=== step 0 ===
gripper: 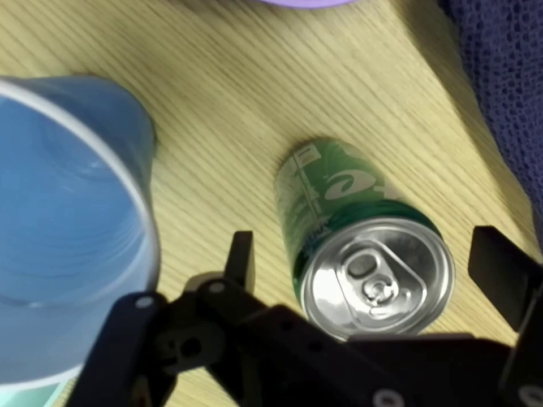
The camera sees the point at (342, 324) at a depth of 14 cm.
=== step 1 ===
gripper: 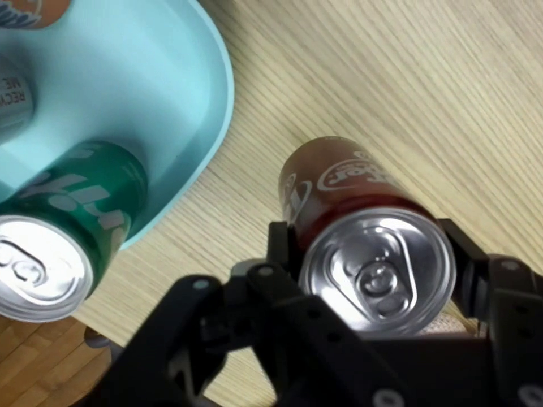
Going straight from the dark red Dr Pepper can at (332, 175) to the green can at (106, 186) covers 13 cm.
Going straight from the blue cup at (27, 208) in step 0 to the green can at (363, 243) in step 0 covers 13 cm.
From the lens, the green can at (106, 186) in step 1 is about 23 cm away.
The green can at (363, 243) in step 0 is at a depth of 14 cm.
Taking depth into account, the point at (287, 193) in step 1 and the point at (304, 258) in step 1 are 6 cm apart.
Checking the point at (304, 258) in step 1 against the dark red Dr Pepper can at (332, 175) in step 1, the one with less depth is the point at (304, 258) in step 1.
